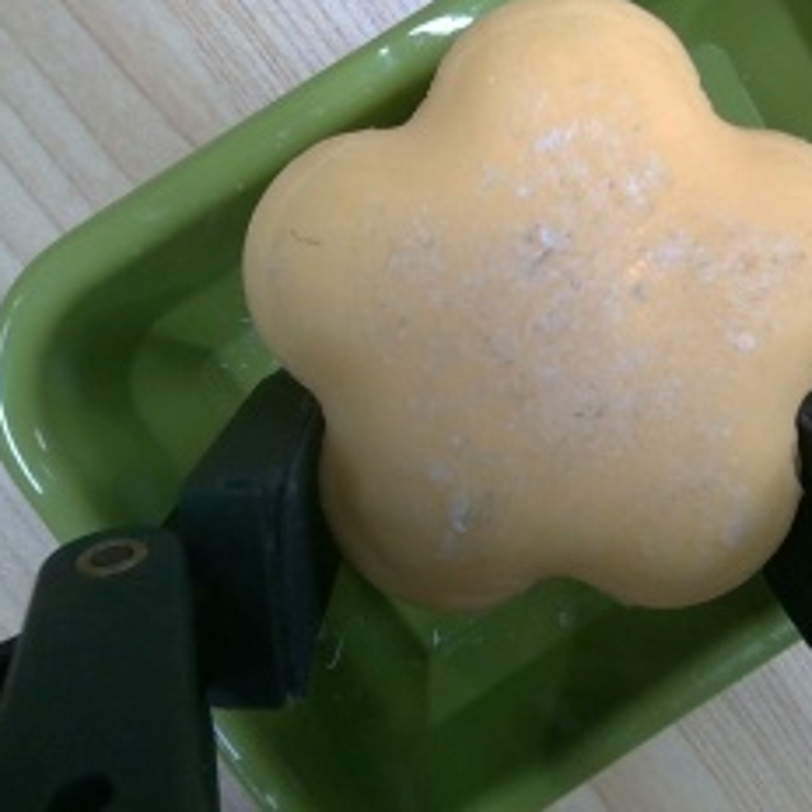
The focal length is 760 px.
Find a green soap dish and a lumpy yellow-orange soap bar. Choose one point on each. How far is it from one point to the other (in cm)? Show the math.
Green soap dish: at (467, 712), depth ≈ 11.2 cm
Lumpy yellow-orange soap bar: at (558, 271), depth ≈ 6.8 cm
Difference in the image plane ≈ 5.9 cm
Depth difference = 11.2 - 6.8 = 4.4 cm
Distance = sqrt(difference in the image plane^2 + depth difference^2) = sqrt(5.9^2 + 4.4^2) = 7.4 cm
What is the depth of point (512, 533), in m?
0.08
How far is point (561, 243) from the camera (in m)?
0.07
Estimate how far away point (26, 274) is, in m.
0.08
